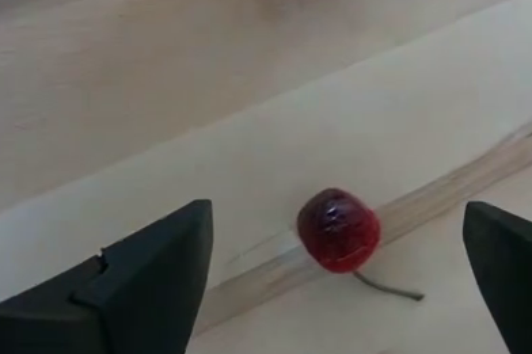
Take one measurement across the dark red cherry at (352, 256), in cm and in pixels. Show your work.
True span ≈ 1.7 cm
Edges: (328, 271), (380, 239)
Span in the image = √((380 − 328)² + (271 − 239)²) = 61 px
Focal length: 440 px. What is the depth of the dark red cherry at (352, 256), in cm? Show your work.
Distance from the camera = focal length × true span / span in the image = 440 × 1.7 / 61 = 12.3 cm
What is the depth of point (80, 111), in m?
0.119
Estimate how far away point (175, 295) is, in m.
0.082
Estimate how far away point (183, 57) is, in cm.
12.3
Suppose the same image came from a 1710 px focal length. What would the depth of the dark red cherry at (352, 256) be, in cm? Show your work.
Distance from the camera = focal length × true span / span in the image = 1710 × 1.7 / 61 = 47.7 cm
